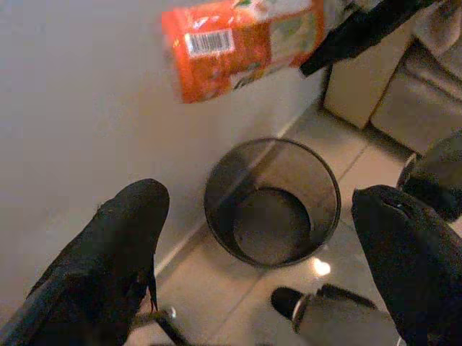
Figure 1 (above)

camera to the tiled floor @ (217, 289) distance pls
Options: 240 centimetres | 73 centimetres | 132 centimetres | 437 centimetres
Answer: 73 centimetres
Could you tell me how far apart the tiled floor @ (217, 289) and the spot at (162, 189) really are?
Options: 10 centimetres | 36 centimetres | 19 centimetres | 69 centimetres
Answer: 69 centimetres
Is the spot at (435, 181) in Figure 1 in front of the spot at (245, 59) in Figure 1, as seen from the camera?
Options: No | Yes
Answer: No
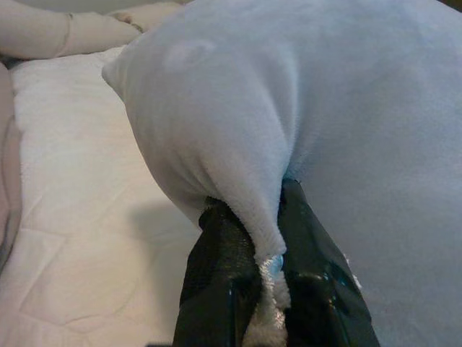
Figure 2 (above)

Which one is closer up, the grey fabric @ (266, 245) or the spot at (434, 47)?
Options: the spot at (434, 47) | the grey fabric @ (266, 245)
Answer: the grey fabric @ (266, 245)
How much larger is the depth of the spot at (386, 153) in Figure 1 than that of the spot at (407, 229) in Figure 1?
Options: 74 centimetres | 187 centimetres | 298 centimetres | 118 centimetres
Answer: 74 centimetres
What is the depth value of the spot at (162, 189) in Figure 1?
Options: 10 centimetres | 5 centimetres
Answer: 10 centimetres
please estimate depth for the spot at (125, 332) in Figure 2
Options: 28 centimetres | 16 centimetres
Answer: 28 centimetres
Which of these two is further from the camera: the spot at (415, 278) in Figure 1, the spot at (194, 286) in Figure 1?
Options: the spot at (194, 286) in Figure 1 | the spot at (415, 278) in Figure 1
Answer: the spot at (194, 286) in Figure 1
